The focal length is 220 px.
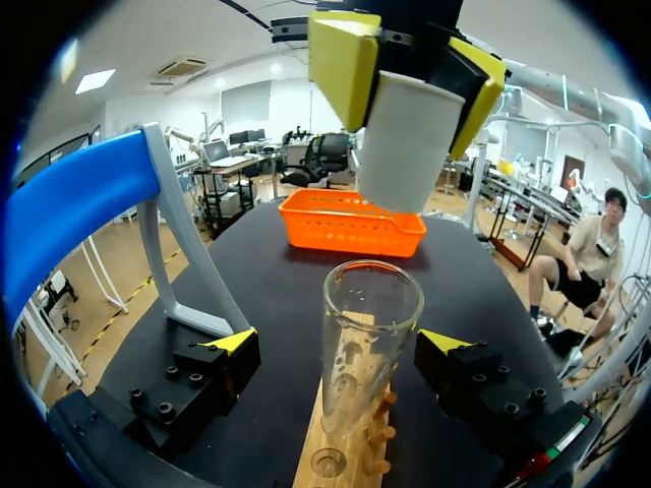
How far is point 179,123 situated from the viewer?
3330mm

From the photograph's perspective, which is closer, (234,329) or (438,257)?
(234,329)

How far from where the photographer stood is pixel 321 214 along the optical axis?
0.392 meters

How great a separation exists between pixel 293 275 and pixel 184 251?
0.218 meters

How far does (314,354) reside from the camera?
24.6 centimetres

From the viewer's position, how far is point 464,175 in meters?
4.040

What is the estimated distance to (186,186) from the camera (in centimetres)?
380.6

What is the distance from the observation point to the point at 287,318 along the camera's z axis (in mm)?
292

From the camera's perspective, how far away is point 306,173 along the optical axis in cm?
204.0

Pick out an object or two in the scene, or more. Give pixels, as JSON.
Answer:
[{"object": "white stopper", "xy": [407, 142]}, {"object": "clear test tube", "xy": [371, 305]}]

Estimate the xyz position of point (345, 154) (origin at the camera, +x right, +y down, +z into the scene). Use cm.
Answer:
(13.7, -146.1, 290.7)

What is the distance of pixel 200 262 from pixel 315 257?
25.8cm

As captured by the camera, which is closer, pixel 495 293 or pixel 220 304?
pixel 220 304

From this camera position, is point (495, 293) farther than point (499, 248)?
No

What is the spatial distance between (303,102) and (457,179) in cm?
405.1

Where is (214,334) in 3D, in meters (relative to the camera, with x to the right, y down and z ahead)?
(-0.170, 0.113, 0.253)

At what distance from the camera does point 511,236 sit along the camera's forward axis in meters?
2.423

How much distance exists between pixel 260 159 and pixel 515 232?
3713mm
